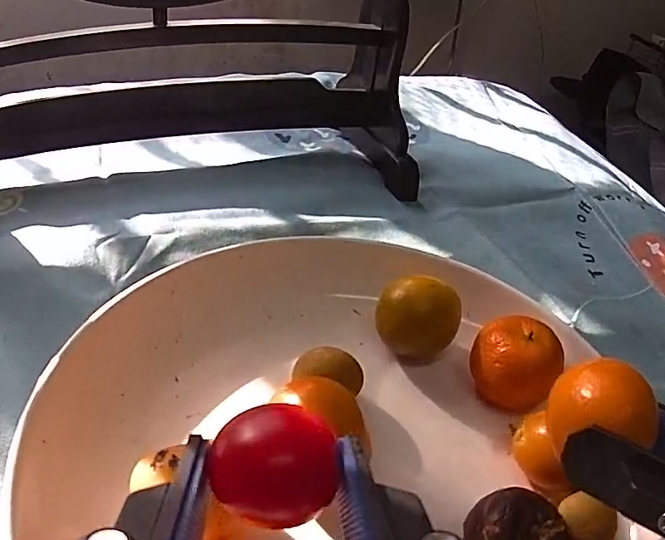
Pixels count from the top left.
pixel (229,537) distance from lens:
15.4 centimeters.
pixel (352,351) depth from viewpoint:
23.8 centimeters.
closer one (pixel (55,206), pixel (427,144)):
Pixel (55,206).
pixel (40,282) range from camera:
23.5 centimeters.
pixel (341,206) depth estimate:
34.8 centimeters.
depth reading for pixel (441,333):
22.9 centimeters.
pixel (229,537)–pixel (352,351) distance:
10.8 centimeters.
